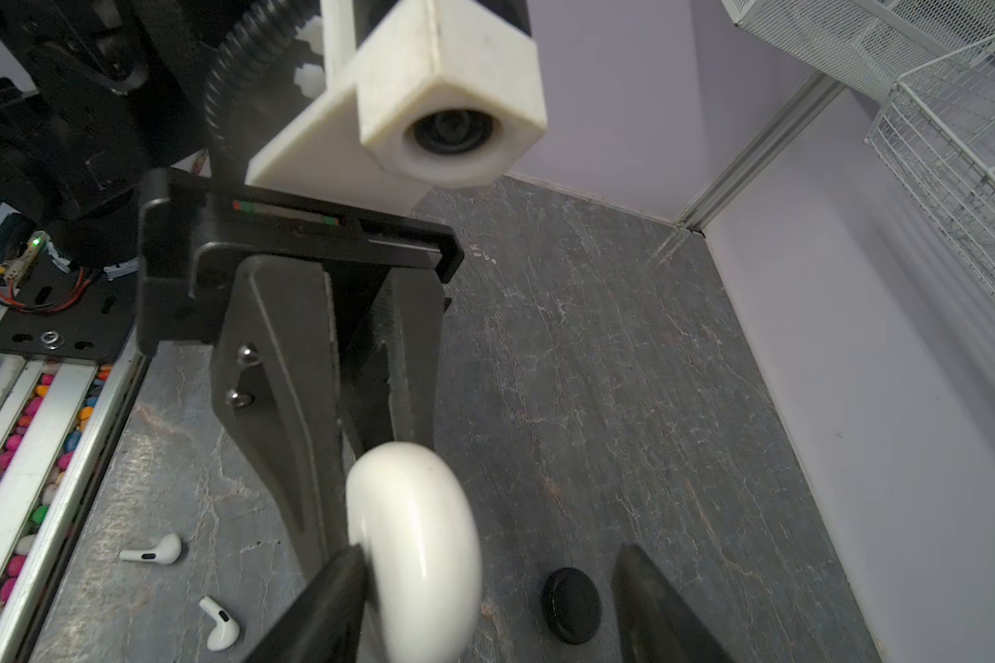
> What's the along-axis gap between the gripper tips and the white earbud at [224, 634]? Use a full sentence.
Along the gripper's pointing direction, the white earbud at [224, 634] lies ahead of the fingertips by 3.6 in.
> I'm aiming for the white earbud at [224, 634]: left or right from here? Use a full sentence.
To reach the white earbud at [224, 634], the hand has to go left.
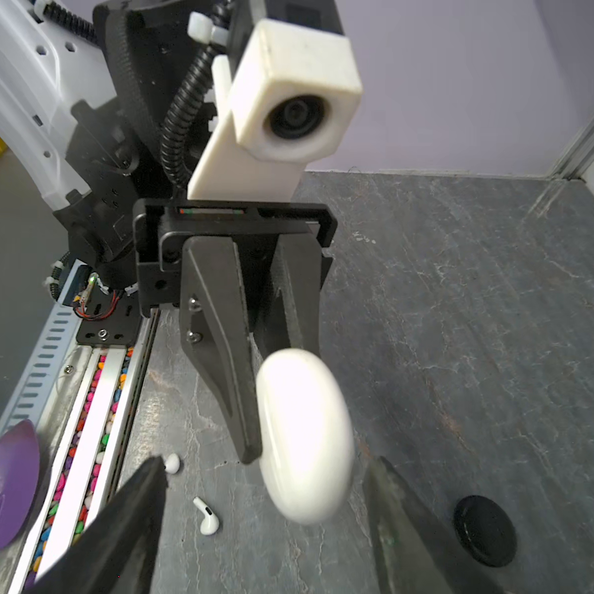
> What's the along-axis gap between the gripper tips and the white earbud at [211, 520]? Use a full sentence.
Along the gripper's pointing direction, the white earbud at [211, 520] lies ahead of the fingertips by 4.6 in.
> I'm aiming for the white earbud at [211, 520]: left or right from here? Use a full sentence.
To reach the white earbud at [211, 520], the hand has to go left.
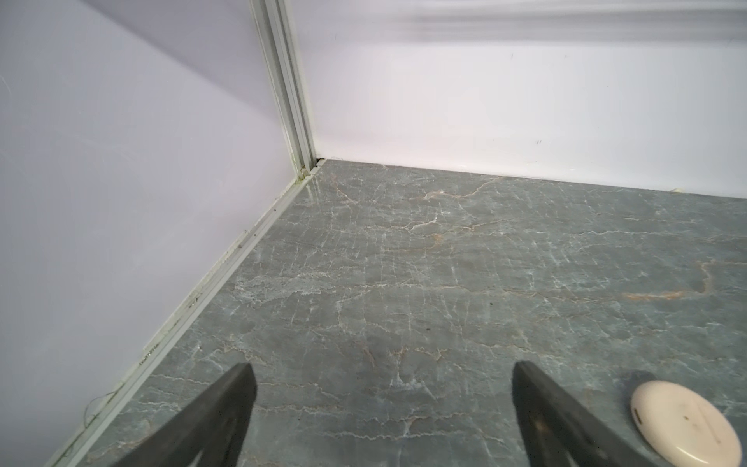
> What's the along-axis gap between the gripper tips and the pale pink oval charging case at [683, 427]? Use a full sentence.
Along the gripper's pointing direction, the pale pink oval charging case lies ahead of the fingertips by 1.3 in.
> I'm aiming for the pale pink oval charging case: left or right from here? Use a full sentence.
To reach the pale pink oval charging case, the hand has to go right.
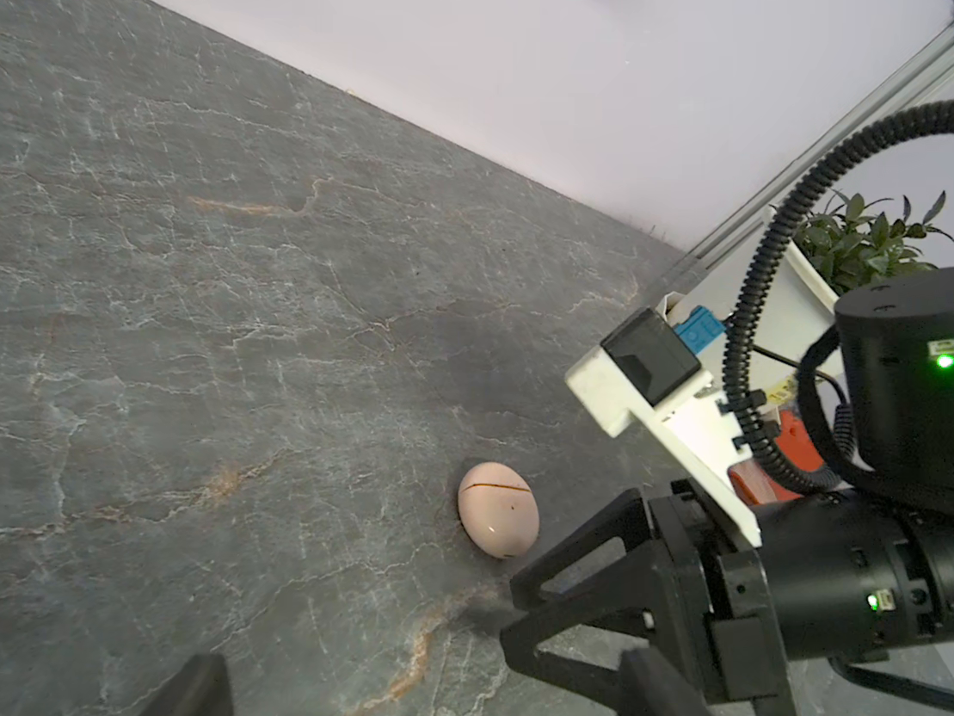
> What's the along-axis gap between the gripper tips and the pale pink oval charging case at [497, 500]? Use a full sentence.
Along the gripper's pointing direction, the pale pink oval charging case lies ahead of the fingertips by 7.3 in.
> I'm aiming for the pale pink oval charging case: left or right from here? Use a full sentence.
To reach the pale pink oval charging case, the hand has to go right.
